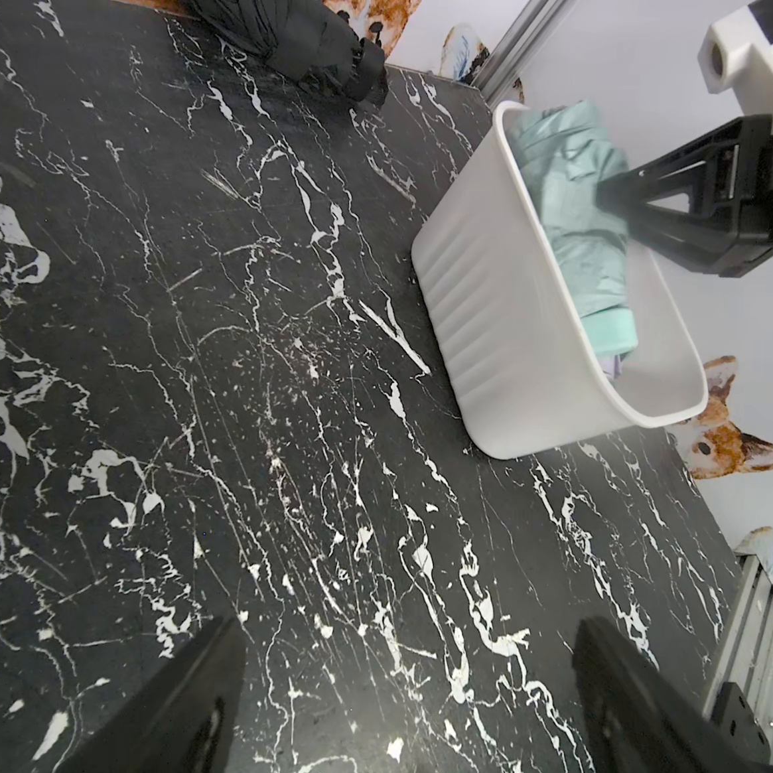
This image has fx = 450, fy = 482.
pre-approach end effector alignment for the black umbrella = Left by 3.7 inches, up by 6.5 inches.
tool tip to the white oblong plastic storage box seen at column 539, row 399 = 8.8 inches.
the black umbrella camera distance = 14.2 inches.
